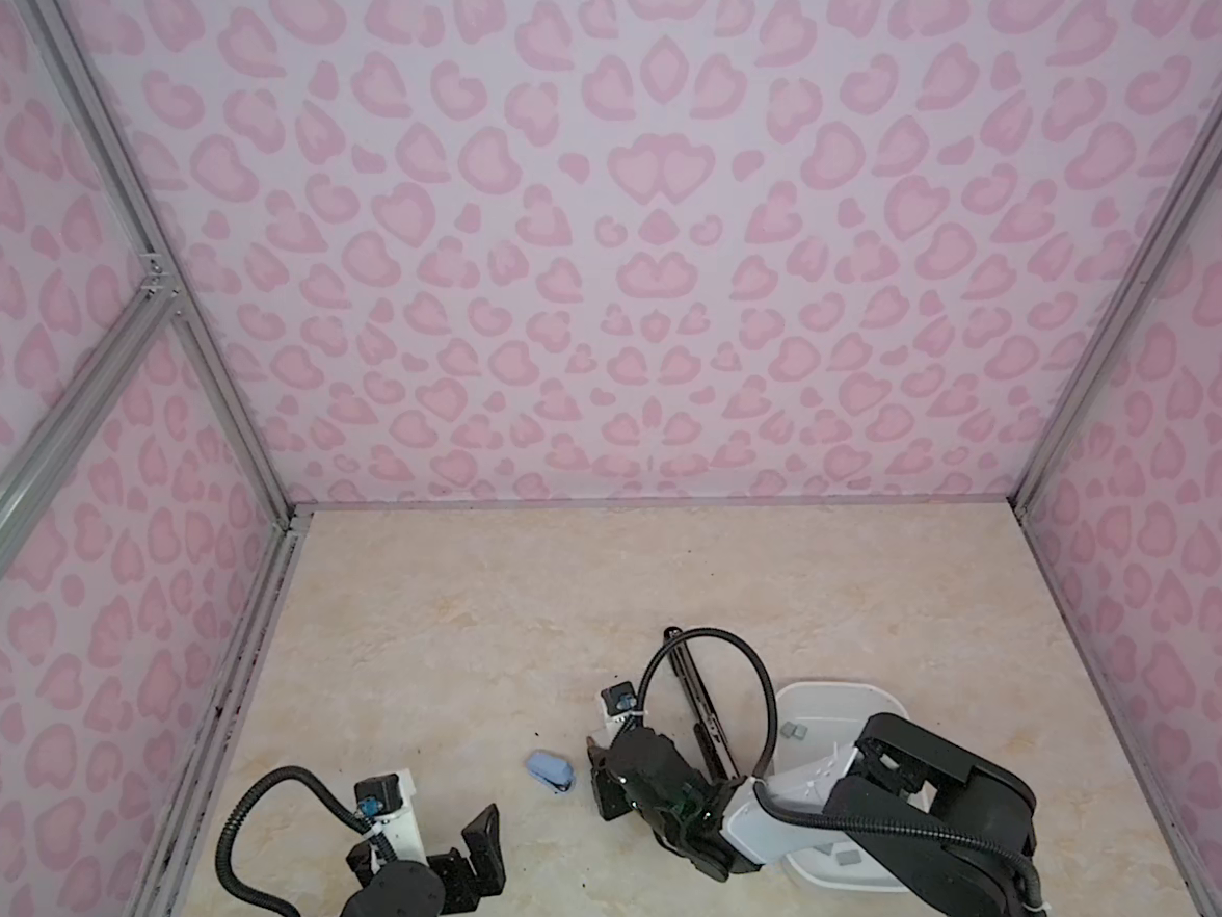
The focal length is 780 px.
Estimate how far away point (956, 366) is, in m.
1.085
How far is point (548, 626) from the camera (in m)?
1.091
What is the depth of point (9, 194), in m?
0.733
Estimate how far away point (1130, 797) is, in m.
0.927
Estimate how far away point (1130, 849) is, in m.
0.879
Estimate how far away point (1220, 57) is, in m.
0.799
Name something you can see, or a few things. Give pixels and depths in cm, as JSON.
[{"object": "blue mini stapler", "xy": [557, 774], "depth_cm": 91.5}]
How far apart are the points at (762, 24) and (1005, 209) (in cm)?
36.2
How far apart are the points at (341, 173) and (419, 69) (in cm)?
14.8
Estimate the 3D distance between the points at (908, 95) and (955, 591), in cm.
64.0
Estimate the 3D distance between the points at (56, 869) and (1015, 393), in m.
1.316
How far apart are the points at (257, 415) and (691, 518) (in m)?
0.665
